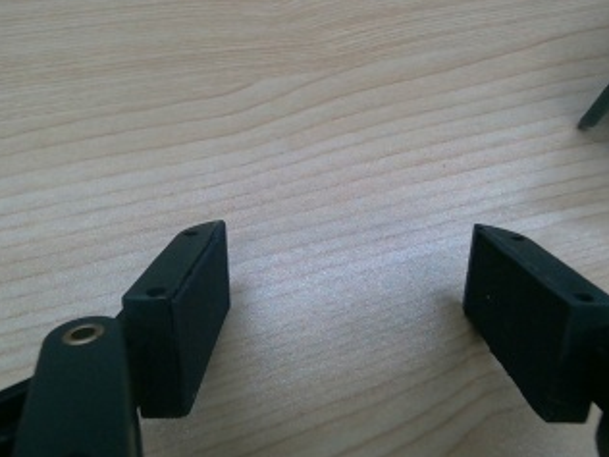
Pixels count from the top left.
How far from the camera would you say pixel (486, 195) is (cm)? The depth is 13 cm.
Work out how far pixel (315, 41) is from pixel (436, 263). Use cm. ~10 cm
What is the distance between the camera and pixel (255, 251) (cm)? Roughly 12 cm.
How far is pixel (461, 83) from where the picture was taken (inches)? About 6 in from the camera.
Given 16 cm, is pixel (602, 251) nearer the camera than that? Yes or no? yes
